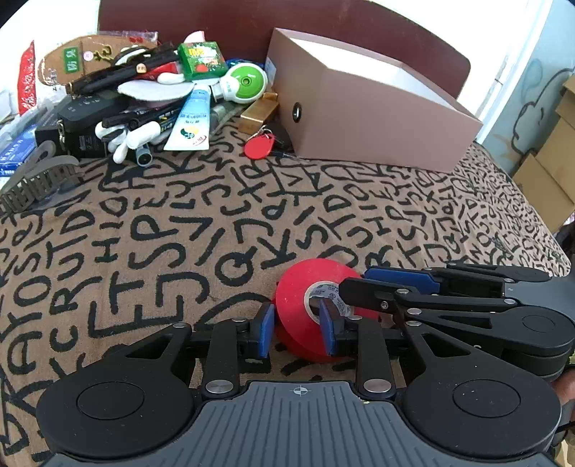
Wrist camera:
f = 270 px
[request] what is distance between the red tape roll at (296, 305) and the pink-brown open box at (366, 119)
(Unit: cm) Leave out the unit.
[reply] 24
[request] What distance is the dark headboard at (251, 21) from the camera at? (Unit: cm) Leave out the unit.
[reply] 35
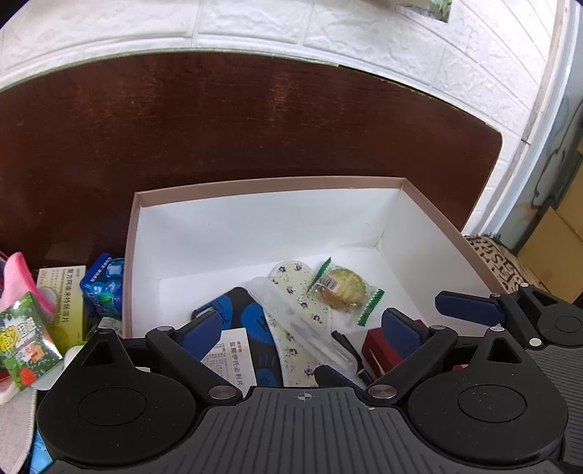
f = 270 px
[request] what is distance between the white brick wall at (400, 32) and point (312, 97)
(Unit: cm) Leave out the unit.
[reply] 15
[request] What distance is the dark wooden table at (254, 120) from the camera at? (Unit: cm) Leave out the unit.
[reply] 22
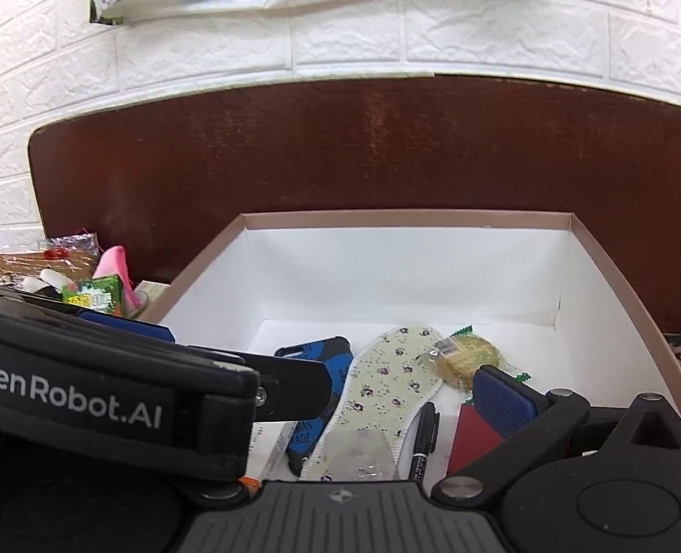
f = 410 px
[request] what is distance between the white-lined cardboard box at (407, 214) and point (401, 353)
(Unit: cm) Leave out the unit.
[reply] 12
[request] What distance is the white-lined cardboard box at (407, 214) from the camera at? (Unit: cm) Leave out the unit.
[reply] 35
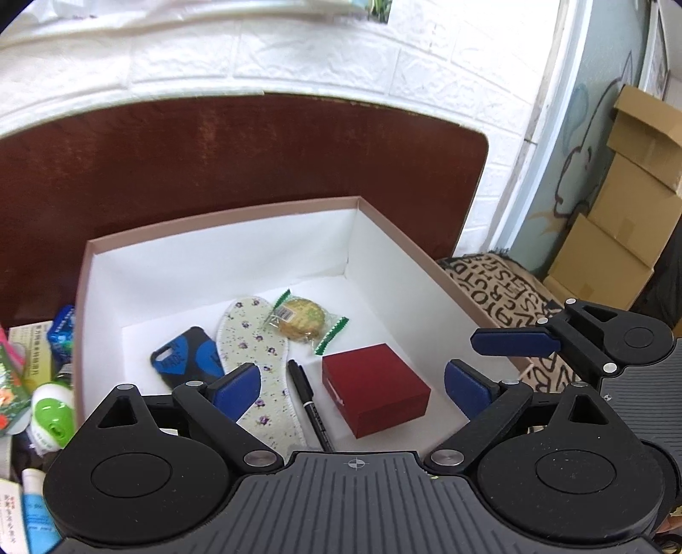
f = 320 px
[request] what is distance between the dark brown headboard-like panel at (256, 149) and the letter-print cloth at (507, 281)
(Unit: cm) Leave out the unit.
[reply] 47
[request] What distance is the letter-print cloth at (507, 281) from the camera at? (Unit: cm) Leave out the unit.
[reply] 53
